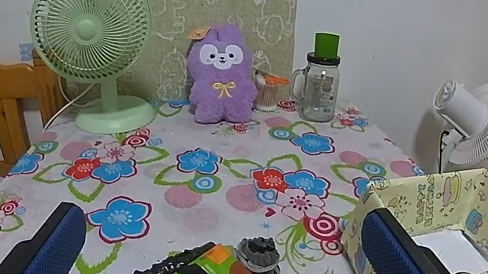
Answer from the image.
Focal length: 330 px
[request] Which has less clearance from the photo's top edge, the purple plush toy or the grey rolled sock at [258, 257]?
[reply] the purple plush toy
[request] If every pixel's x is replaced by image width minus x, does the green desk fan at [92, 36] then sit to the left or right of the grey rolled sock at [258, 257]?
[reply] right
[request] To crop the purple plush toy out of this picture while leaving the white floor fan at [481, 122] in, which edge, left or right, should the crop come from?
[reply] left
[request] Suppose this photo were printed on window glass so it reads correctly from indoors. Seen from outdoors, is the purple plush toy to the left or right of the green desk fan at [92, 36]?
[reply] left
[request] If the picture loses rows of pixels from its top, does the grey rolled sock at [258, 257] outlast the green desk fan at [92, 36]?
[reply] yes
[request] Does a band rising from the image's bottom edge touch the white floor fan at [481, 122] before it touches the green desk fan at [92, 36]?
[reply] yes
